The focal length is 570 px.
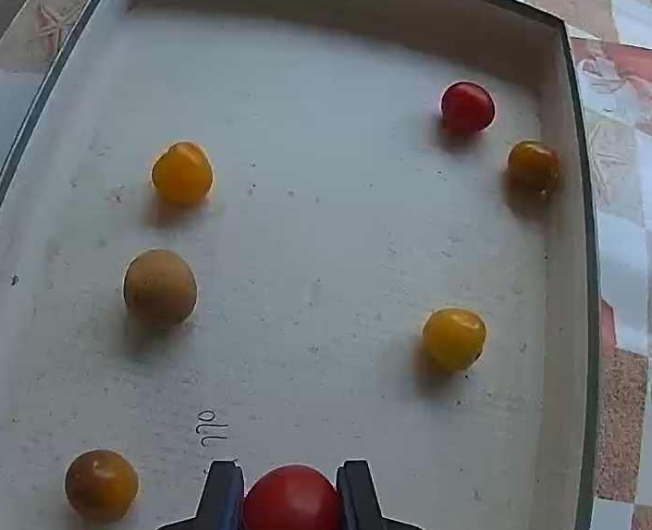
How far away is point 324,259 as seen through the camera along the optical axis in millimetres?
212

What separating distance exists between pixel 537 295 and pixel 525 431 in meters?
0.056

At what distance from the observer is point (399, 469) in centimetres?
18.6

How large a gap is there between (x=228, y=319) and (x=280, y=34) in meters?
0.142

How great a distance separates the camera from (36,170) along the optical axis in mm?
195

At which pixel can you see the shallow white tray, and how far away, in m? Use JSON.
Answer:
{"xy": [579, 274], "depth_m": 0.206}

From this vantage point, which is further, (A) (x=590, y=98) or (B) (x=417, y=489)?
(A) (x=590, y=98)

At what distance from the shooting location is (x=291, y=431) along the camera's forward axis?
18.5 cm

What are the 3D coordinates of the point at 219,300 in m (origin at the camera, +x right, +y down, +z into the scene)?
(-0.038, 0.012, 0.199)

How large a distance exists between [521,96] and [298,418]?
0.190m

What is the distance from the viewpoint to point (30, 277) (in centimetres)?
19.4

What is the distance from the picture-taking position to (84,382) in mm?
181

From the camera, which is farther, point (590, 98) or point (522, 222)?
point (590, 98)

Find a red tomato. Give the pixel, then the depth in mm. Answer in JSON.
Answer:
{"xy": [290, 516], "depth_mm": 102}

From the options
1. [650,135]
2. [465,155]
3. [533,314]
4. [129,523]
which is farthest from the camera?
[650,135]

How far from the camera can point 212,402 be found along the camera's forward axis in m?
0.185

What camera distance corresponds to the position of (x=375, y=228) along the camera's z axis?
221mm

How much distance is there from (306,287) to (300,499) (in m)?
0.109

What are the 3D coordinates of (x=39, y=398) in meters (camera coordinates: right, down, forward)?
(-0.100, 0.045, 0.177)
